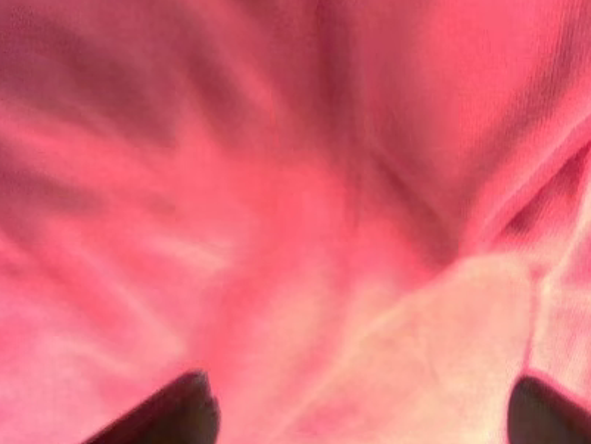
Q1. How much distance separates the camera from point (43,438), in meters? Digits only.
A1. 0.220

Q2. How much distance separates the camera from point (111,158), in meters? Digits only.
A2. 0.147

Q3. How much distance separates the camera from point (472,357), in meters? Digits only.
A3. 0.135

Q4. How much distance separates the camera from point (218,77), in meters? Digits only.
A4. 0.125

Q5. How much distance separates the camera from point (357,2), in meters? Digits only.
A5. 0.106

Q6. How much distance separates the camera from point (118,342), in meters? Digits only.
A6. 0.179

